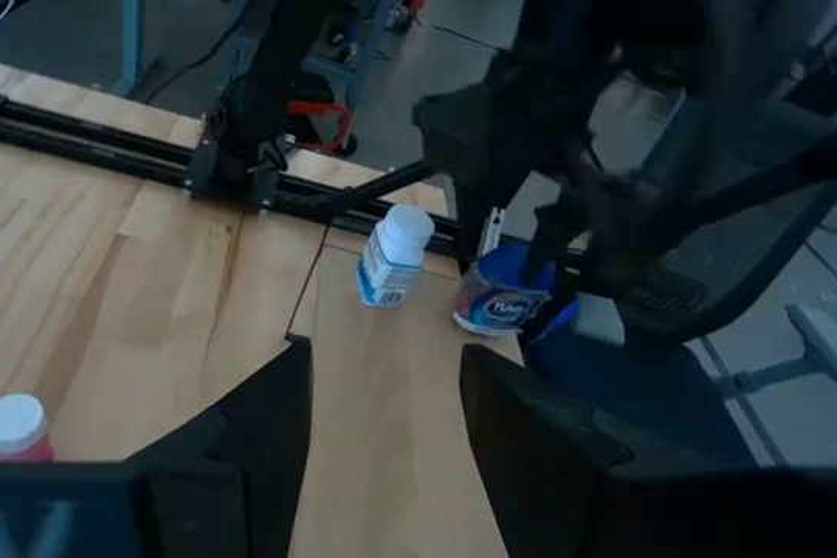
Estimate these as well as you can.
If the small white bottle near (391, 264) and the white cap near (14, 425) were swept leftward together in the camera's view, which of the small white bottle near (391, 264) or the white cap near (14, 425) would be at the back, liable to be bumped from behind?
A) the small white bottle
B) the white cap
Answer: A
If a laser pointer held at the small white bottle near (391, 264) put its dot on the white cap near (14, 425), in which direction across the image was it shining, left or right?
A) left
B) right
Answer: A
